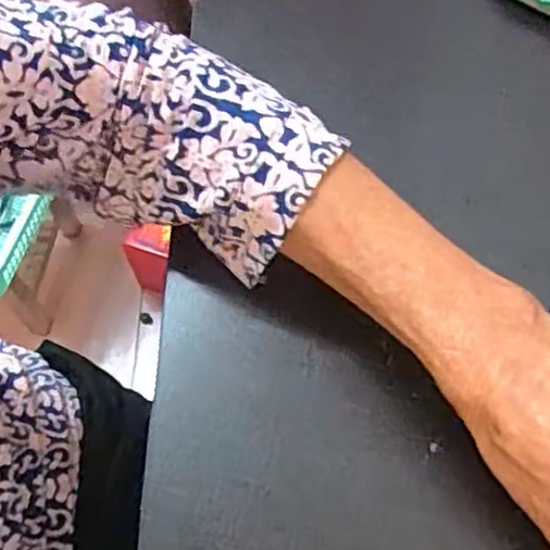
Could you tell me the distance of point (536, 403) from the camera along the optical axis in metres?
0.255

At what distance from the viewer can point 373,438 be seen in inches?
12.67

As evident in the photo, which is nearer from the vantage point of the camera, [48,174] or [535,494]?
[535,494]

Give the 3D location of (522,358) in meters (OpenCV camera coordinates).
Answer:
(0.089, 0.029, 0.262)

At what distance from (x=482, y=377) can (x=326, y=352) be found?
0.090m

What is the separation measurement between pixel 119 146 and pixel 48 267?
0.990 metres

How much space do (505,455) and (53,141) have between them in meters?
0.224

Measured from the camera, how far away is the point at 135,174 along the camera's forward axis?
33.1cm

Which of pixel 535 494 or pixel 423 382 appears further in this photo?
pixel 423 382

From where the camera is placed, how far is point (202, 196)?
31.1 cm

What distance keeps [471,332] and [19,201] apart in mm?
856

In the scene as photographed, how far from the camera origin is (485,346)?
0.265 meters

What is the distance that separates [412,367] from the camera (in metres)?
0.327

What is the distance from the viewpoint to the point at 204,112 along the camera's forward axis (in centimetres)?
30.2

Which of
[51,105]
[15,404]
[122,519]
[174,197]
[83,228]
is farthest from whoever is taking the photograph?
[83,228]

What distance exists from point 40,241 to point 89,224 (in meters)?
0.090

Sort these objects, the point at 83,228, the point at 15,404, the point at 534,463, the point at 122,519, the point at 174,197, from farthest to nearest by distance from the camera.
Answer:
the point at 83,228 → the point at 122,519 → the point at 15,404 → the point at 174,197 → the point at 534,463

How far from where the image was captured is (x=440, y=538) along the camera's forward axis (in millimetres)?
301

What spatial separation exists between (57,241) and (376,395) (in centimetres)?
104.4

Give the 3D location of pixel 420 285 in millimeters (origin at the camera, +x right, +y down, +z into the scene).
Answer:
(56, 3, 275)

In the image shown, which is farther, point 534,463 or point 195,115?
point 195,115

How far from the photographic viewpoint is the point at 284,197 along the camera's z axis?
0.292m

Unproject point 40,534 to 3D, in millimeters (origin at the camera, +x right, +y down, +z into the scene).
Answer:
(-128, 138, 419)
